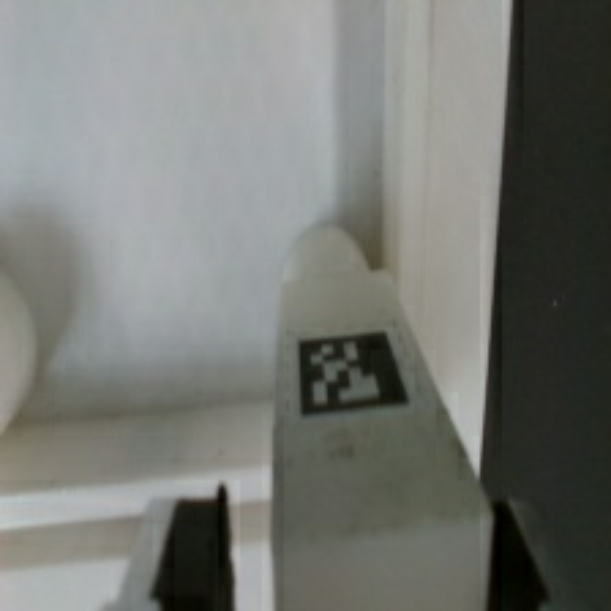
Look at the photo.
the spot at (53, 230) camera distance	6 inches
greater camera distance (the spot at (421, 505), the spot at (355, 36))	the spot at (355, 36)
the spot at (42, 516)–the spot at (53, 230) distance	2 inches
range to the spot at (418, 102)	5 inches
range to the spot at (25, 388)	6 inches
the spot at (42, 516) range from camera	5 inches
